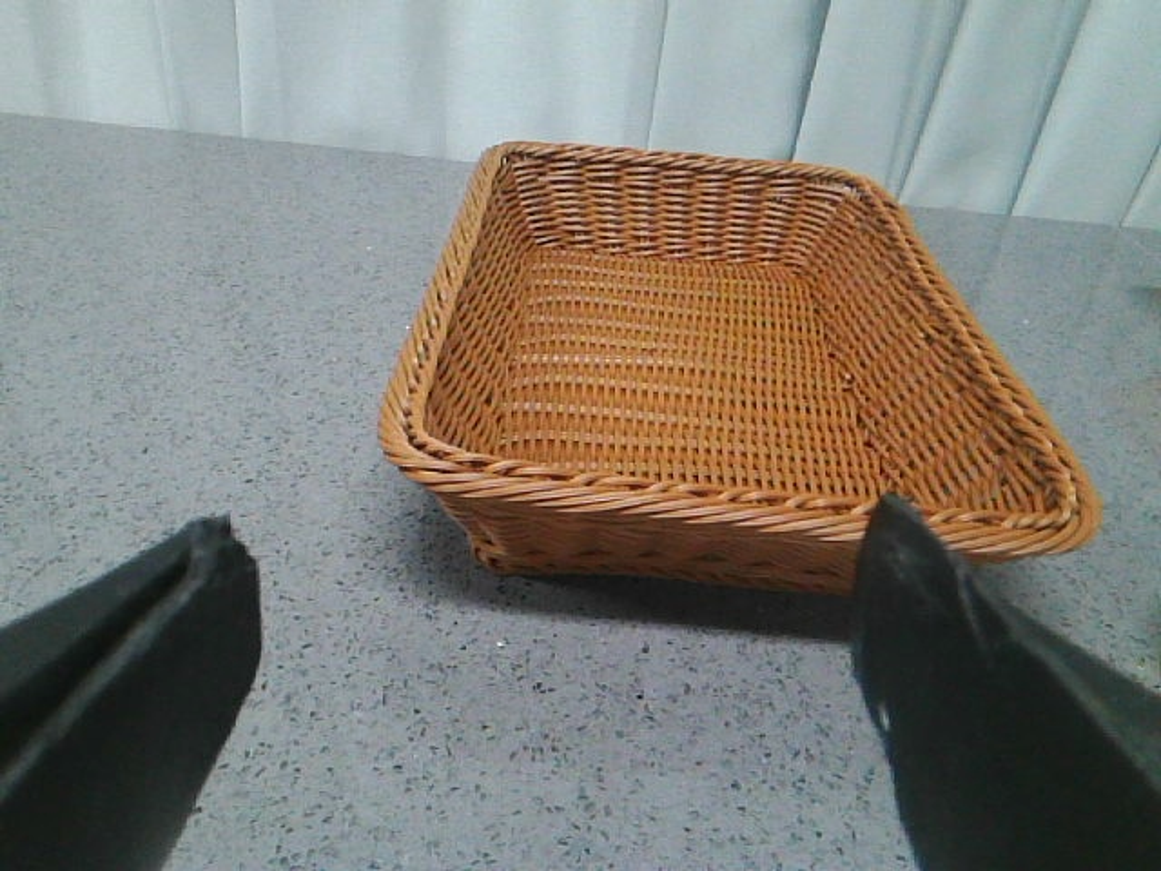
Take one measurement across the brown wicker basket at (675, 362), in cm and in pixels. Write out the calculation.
Physical size ≈ 24.2 cm
Edge pixels: (404, 351), (1023, 387)
Apparent size = √((1023 - 404)² + (387 - 351)²) = 620 px
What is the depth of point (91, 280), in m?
0.485
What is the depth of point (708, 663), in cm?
30.4
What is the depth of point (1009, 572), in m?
0.359
